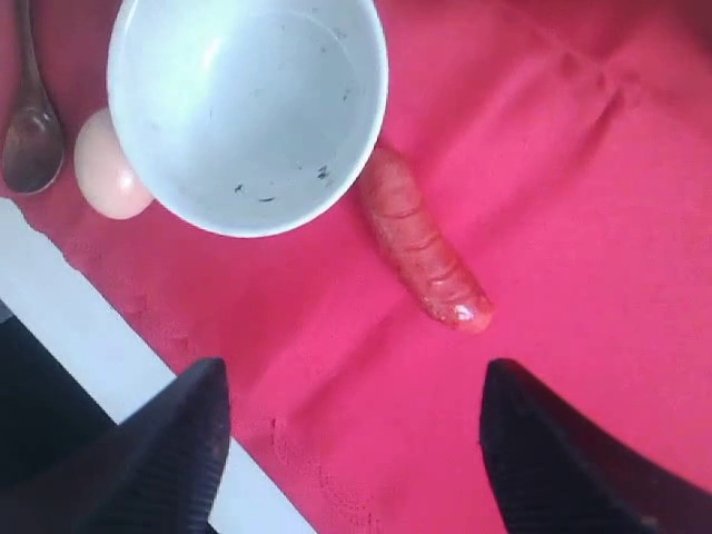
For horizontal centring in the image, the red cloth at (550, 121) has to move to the left.
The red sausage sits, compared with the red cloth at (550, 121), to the left in the photo.
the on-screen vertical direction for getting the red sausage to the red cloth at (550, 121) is up
